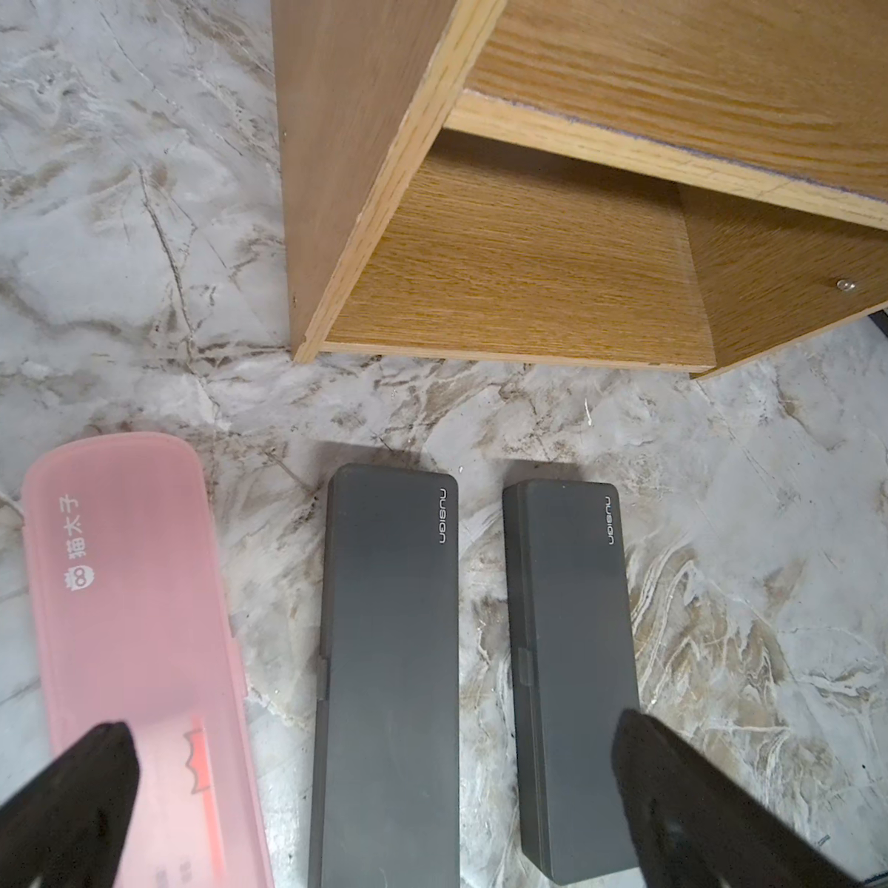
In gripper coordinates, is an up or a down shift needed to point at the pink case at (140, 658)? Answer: Down
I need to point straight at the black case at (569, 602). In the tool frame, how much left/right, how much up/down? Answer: Right by 0.108 m, then down by 0.104 m
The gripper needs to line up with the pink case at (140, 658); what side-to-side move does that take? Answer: Left by 0.100 m
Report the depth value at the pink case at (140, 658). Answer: 0.212 m
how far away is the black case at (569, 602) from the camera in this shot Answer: 0.279 m
